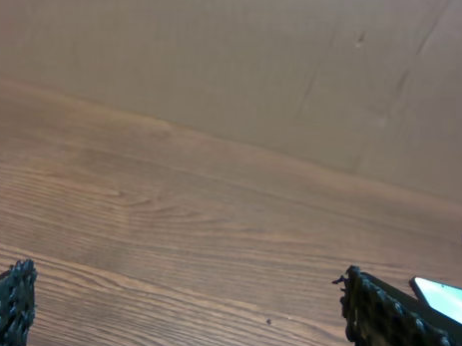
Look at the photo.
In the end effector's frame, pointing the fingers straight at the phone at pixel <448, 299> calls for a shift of 28.8 cm right and 21.7 cm down.
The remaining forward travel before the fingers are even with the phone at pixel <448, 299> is 19.1 cm.
